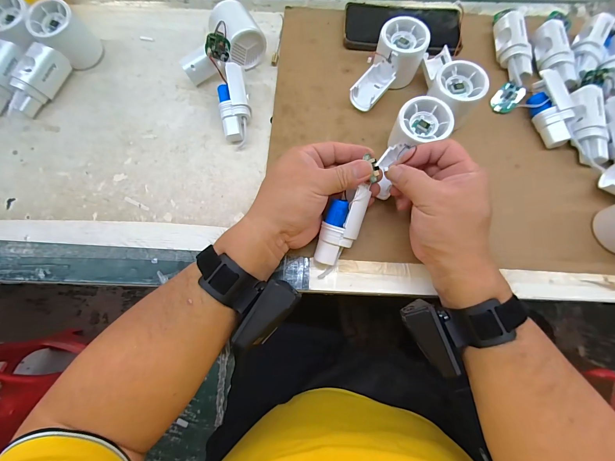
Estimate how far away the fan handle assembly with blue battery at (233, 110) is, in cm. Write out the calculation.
Endpoints: (225, 63), (243, 146)
Actual size ≈ 10.7 cm
Size in pixels = √((243 − 225)² + (146 − 63)²) = 85 px
Focal length ≈ 280 px
Depth = focal length × actual size / size in pixels = 280 × 10.7 / 85 = 35.2 cm
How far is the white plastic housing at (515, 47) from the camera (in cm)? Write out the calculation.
Endpoints: (508, 9), (518, 86)
Actual size ≈ 10.3 cm
Size in pixels = √((518 − 508)² + (86 − 9)²) = 78 px
Depth = focal length × actual size / size in pixels = 280 × 10.3 / 78 = 37.0 cm
